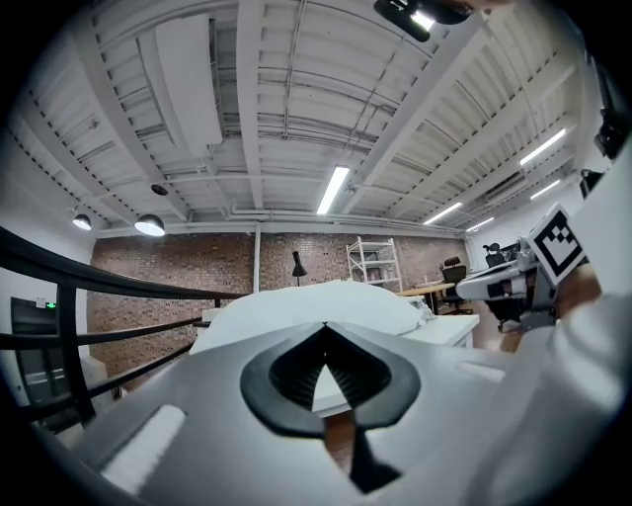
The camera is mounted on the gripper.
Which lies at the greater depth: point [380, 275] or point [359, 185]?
Point [380, 275].
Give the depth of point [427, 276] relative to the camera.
13.6 ft.
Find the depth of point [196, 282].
8.5 ft.
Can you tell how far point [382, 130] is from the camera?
5.8 ft.
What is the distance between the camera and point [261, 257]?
10.3 ft.
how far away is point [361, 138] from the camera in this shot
6.3 ft.
